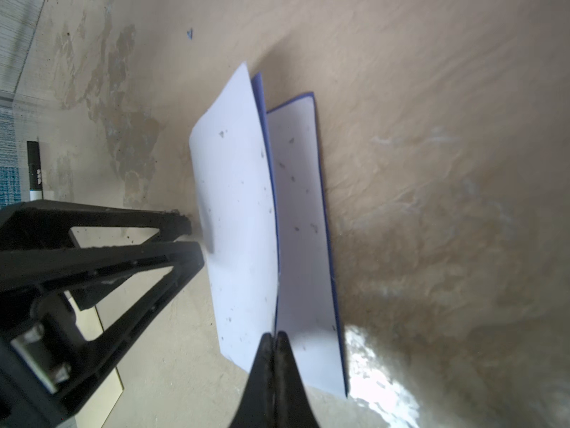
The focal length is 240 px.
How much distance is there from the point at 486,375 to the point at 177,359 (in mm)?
193

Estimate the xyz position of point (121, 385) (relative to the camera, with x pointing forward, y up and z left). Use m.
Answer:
(0.253, -0.173, 0.177)

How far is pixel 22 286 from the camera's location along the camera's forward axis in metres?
0.082

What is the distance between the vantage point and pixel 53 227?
12.6 cm

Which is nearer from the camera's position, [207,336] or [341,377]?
[341,377]

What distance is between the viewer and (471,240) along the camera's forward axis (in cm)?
8.2

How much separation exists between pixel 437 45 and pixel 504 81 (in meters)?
0.023

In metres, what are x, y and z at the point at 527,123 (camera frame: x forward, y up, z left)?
(0.073, 0.025, -0.070)

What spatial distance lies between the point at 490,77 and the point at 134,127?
237 mm

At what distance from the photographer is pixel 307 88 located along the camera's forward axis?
0.362 ft

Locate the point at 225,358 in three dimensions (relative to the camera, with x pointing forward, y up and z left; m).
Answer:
(0.154, -0.087, 0.039)

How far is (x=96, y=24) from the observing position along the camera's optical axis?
0.239 metres

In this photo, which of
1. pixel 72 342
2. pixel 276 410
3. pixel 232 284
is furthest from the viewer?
pixel 232 284

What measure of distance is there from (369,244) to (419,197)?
0.080 ft

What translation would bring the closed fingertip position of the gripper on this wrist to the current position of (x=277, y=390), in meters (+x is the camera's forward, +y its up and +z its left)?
(-0.025, 0.002, -0.002)

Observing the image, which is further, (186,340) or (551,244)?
(186,340)

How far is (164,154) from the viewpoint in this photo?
0.181 metres

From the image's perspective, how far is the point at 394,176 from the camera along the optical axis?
0.305ft

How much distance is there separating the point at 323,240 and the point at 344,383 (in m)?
0.060

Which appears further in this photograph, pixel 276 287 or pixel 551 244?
pixel 276 287

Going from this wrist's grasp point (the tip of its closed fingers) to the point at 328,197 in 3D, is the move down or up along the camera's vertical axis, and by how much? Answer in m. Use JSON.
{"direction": "up", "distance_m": 0.057}

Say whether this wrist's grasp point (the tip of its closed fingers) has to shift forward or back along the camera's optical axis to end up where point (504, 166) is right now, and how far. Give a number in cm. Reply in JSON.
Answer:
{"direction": "back", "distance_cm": 1.9}

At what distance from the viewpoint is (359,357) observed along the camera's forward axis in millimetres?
105

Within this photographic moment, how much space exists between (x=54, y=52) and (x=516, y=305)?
0.533m

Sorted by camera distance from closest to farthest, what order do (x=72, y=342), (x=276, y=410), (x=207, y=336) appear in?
(x=276, y=410), (x=72, y=342), (x=207, y=336)

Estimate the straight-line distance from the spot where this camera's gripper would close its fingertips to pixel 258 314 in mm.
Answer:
36

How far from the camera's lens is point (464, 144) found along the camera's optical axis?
8.1 centimetres
